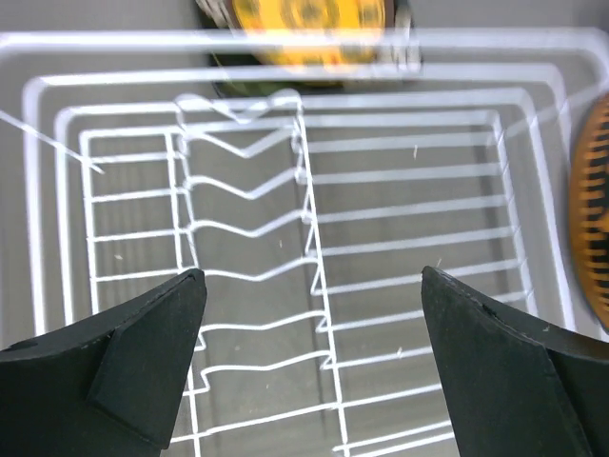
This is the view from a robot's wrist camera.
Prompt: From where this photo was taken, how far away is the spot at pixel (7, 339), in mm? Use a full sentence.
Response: Seen from the camera, the spot at pixel (7, 339) lies at a depth of 273 millimetres.

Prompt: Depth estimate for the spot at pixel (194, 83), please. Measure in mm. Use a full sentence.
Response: The camera's distance to the spot at pixel (194, 83) comes out to 321 millimetres.

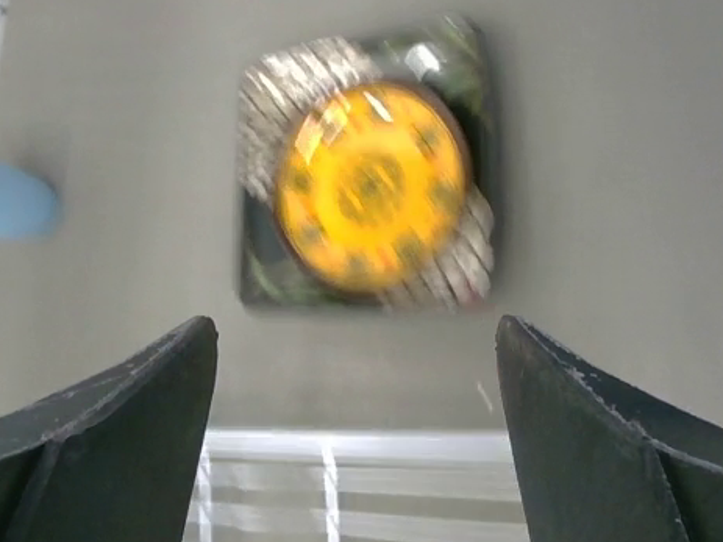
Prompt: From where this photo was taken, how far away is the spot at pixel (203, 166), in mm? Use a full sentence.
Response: Seen from the camera, the spot at pixel (203, 166) lies at a depth of 519 millimetres.

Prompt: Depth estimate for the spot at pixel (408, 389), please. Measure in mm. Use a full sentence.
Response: The camera's distance to the spot at pixel (408, 389) comes out to 419 millimetres.

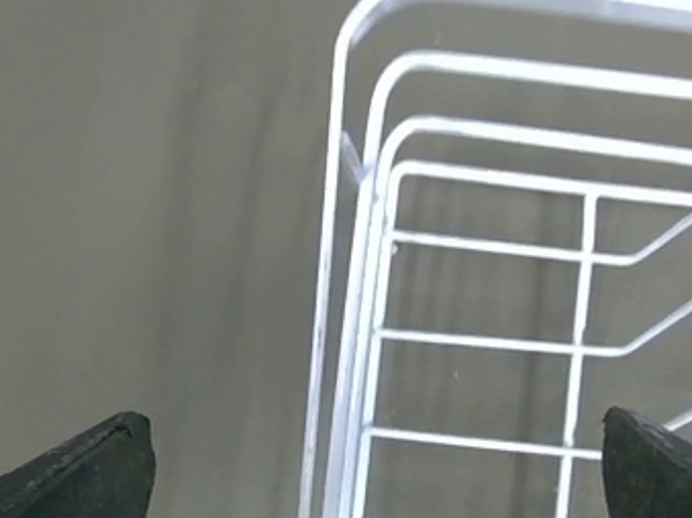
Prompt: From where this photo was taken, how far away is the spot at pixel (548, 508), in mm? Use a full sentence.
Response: Seen from the camera, the spot at pixel (548, 508) lies at a depth of 256 millimetres.

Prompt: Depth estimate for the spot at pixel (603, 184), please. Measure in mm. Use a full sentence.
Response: The camera's distance to the spot at pixel (603, 184) comes out to 269 millimetres.

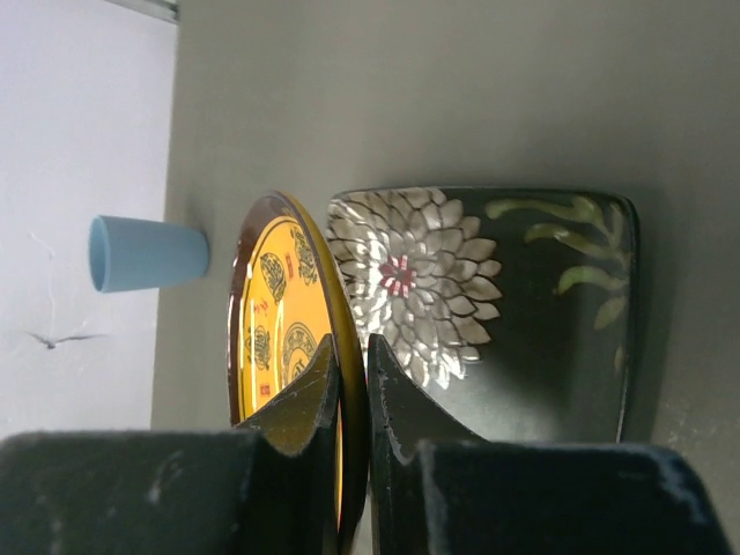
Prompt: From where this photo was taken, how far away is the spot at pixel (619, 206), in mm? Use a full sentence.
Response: Seen from the camera, the spot at pixel (619, 206) lies at a depth of 178 millimetres.

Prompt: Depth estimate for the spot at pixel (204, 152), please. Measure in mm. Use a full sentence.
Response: The camera's distance to the spot at pixel (204, 152) comes out to 497 millimetres.

